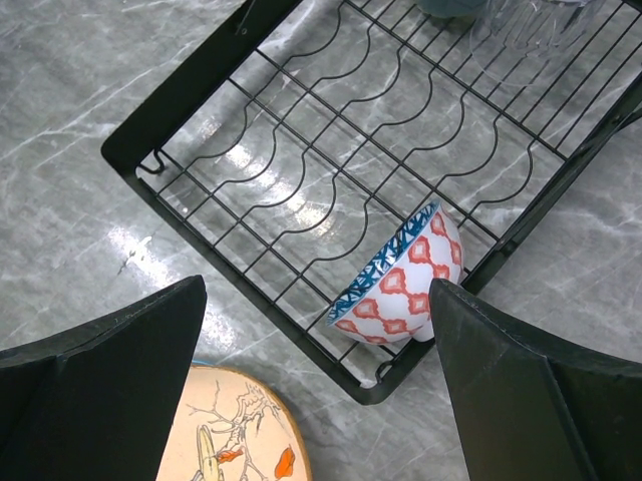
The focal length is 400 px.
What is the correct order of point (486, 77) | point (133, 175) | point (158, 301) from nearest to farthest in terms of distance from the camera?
point (158, 301)
point (133, 175)
point (486, 77)

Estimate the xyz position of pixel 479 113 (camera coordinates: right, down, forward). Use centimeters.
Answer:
(13.8, -11.4, 35.8)

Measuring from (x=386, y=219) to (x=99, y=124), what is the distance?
29.9 centimetres

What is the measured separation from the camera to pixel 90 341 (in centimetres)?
8.5

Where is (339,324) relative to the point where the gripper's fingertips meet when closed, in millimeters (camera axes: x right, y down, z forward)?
(12, 36, 100)

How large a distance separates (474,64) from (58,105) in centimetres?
41.4

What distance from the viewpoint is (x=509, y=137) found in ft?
1.156

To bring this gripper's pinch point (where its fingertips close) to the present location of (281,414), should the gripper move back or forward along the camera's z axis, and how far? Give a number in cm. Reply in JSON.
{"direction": "forward", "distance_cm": 15.0}

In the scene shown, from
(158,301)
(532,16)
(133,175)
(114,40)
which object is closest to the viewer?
(158,301)

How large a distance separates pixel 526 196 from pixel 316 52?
0.237 m

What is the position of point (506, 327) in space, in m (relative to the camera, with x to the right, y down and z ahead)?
(0.042, 0.021, 0.094)

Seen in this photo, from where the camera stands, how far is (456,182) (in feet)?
1.150

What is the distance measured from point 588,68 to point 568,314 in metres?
0.223

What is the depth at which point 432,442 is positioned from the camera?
0.320 meters

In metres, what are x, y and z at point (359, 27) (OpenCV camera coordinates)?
(0.030, -0.206, 0.382)

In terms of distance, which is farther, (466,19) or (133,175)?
(466,19)

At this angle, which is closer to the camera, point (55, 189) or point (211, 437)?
point (211, 437)

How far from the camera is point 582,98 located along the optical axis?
35.0 centimetres

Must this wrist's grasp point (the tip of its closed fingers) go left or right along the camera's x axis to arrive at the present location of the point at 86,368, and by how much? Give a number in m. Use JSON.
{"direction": "left", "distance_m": 0.044}

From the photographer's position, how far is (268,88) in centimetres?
38.0

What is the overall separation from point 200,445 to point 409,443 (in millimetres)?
171

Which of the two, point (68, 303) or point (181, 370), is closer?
point (181, 370)

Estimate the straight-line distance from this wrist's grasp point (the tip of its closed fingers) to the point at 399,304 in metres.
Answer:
0.094

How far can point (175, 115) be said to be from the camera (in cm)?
34.3

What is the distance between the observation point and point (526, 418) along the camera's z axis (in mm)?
76

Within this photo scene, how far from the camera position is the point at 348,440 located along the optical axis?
325 mm

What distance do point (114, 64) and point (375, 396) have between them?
40.2 cm
